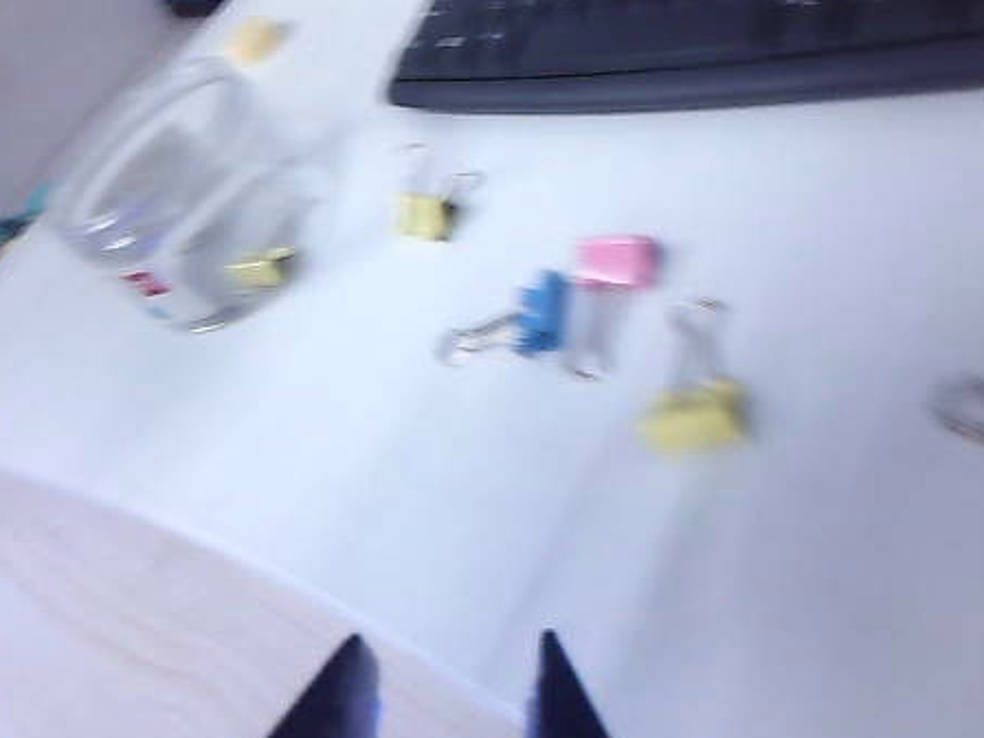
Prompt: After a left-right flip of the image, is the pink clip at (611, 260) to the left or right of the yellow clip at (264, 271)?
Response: left

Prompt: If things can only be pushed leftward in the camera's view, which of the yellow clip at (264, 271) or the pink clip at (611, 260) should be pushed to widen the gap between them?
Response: the yellow clip

